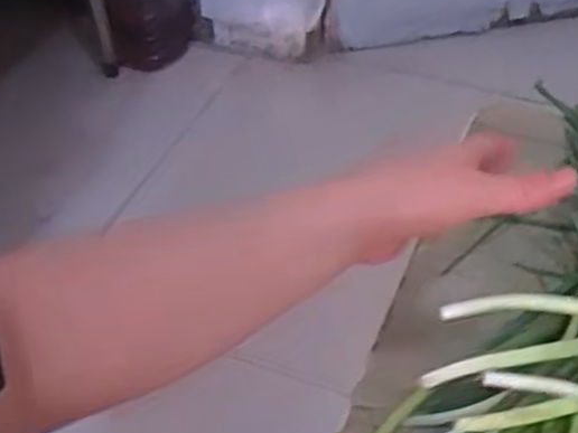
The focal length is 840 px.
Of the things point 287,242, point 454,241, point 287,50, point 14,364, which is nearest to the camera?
point 14,364

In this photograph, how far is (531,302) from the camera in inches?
18.19

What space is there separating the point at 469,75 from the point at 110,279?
166.1 centimetres

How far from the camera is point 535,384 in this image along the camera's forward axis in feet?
1.350

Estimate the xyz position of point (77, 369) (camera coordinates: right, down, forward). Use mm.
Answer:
(-101, 74, 408)

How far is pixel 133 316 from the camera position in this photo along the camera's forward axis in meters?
0.413

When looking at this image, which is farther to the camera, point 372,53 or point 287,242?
point 372,53

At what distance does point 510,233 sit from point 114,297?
0.371m

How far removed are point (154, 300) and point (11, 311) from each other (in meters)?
0.067

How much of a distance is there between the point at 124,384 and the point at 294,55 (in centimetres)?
147.9

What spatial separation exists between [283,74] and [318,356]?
87.1 cm

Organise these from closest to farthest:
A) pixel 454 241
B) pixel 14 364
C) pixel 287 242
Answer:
pixel 14 364
pixel 287 242
pixel 454 241

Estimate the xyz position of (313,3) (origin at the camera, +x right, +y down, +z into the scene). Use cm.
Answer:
(5.1, -44.8, 174.5)

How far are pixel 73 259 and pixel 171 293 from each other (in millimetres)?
51

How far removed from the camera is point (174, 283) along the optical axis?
1.379ft

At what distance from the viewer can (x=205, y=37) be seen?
1902 mm

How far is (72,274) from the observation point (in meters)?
0.410

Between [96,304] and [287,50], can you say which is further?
[287,50]

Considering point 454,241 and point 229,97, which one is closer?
point 454,241

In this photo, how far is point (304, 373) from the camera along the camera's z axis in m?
1.155

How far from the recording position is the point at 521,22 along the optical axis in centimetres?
188.2

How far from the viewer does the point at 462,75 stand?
194.8 centimetres

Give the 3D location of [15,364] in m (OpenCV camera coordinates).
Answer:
(-0.131, 0.070, 0.406)
